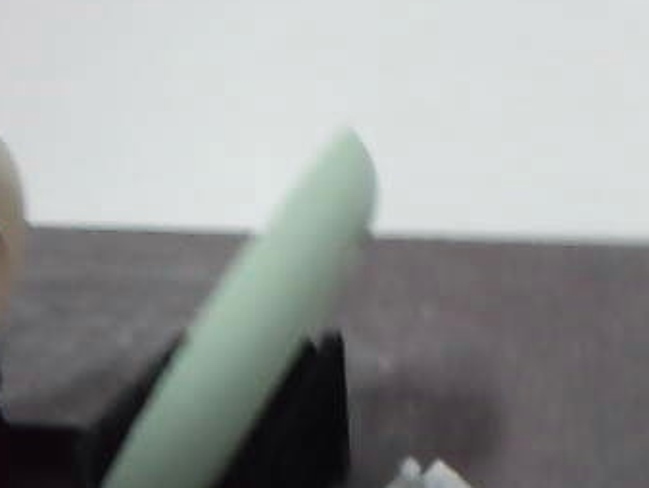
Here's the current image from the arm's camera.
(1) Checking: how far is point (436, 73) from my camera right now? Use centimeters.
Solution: The depth is 74.2 cm.
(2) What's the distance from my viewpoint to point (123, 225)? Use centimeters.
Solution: Roughly 86.1 cm.
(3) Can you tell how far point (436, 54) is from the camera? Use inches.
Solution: Close to 29.0 in.
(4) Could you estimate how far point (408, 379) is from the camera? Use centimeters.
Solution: Close to 52.1 cm.
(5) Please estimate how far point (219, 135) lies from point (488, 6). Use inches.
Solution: It comes to 10.4 in.
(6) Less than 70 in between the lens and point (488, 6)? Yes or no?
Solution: Yes
